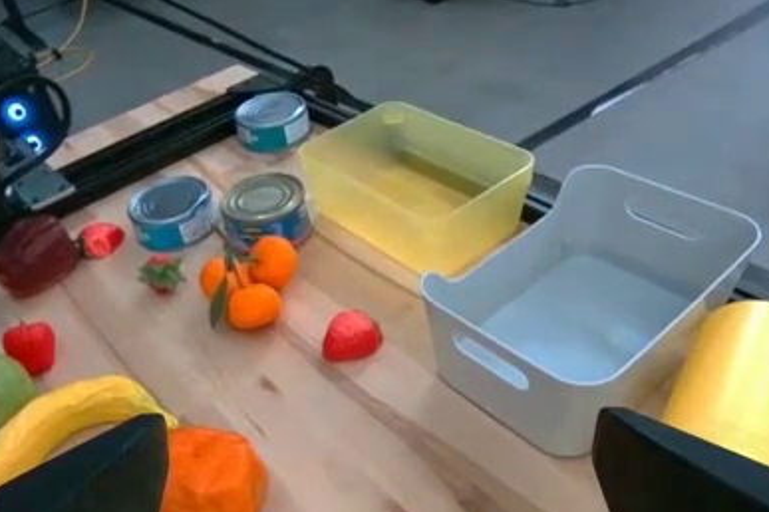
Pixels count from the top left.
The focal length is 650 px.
**Question:** If a marble started at the yellow bottle located at (750, 387) and rolled straight toward the right edge of the photo, would it cross the photo's centre line?
**Answer:** No.

**Question:** If the two were slid sideways, each keeping its distance from the camera, until they overlapped in the picture, which of the yellow bottle located at (750, 387) or the orange fruit located at (273, 255) would be on top?
**Answer:** The yellow bottle.

**Question:** Stitching this image onto the right end of a panorama, would the yellow bottle located at (750, 387) sit nearer the stitch line than the far edge?
**Answer:** No.

**Question:** Should the camera pan right to bring the white-looking bin located at (565, 322) to the centre of the shot?
**Answer:** Yes.

**Question:** If the picture were flipped upside down, would the orange fruit located at (273, 255) be above the yellow bottle located at (750, 387)?
**Answer:** No.

